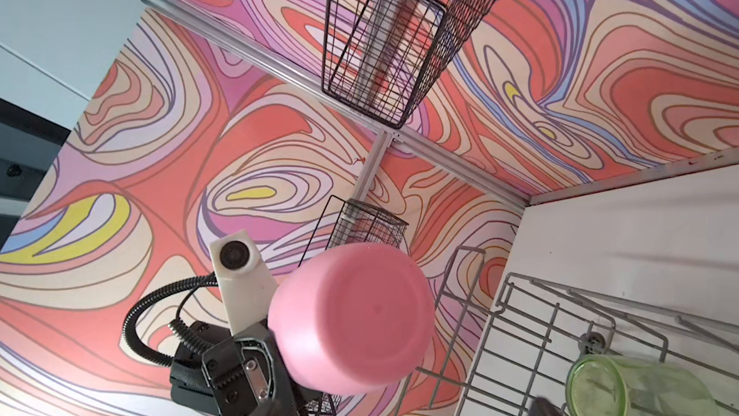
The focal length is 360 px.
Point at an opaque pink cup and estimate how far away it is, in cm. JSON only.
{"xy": [352, 312], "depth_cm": 15.2}
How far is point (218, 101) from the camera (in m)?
0.773
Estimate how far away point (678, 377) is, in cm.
30.3
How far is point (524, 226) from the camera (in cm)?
81.0
